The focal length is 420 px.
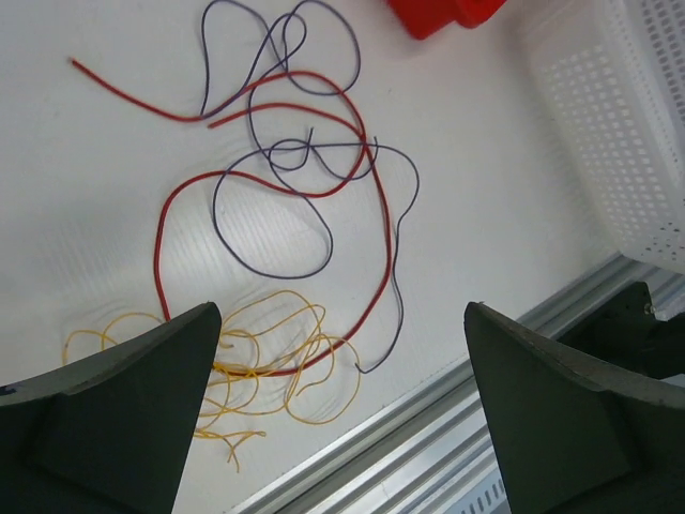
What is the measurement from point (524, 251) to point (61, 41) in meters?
0.432

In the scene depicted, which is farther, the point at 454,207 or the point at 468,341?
the point at 454,207

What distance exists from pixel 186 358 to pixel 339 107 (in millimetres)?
277

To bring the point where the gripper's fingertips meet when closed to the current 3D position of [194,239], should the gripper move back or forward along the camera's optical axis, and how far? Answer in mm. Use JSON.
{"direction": "forward", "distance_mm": 152}

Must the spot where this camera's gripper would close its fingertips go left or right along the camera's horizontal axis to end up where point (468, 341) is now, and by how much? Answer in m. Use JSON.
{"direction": "right", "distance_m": 0.052}

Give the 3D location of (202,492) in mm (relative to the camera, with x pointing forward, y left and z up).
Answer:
(314, 91, -164)

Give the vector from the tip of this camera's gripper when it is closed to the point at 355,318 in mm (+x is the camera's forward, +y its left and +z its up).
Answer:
(207, -27, -23)

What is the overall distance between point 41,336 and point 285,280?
0.535 feet

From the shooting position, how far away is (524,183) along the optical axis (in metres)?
0.429

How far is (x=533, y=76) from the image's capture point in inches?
16.90

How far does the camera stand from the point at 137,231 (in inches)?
11.29

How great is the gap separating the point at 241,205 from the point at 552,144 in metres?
0.351

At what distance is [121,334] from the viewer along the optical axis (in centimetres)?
28.5

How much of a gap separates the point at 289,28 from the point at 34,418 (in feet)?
1.094

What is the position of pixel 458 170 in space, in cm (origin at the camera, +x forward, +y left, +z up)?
(39.2, -12.6, 9.6)

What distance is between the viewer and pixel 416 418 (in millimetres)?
389

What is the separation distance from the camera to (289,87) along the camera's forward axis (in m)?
0.323

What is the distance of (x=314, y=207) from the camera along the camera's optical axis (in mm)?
335

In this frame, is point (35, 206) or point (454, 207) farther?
point (454, 207)

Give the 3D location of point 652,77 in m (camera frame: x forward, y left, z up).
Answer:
(0.349, -0.288, 0.171)

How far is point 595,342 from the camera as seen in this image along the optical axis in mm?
471

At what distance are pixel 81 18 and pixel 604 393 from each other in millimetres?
338

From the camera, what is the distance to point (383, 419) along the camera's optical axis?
375 millimetres

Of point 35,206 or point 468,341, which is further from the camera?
point 35,206

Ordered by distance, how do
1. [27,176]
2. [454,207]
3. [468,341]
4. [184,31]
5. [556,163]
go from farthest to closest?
[556,163] → [454,207] → [184,31] → [27,176] → [468,341]

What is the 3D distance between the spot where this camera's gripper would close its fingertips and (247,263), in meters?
0.179

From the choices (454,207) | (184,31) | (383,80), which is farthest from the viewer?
(454,207)
